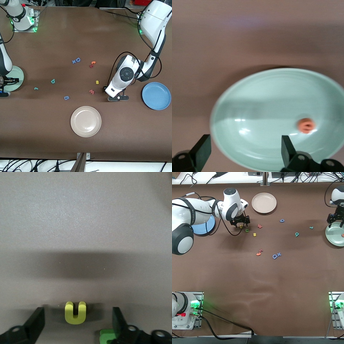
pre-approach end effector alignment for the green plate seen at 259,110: 1.6 cm to the right, then 2.2 cm up
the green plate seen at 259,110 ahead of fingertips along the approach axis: 4.9 cm
